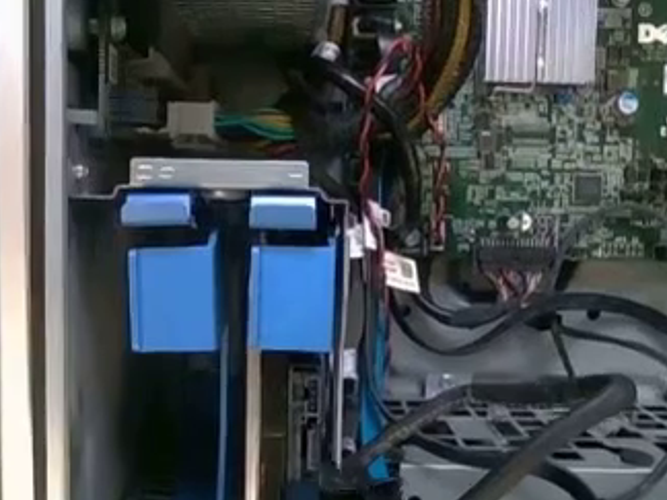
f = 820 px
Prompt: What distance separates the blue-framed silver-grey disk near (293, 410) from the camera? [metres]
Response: 0.210 m

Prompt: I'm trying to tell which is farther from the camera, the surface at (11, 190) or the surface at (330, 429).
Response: The surface at (11, 190)

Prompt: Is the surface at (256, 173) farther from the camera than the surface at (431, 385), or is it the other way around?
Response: The surface at (431, 385)

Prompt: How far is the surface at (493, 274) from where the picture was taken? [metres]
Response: 0.342 m

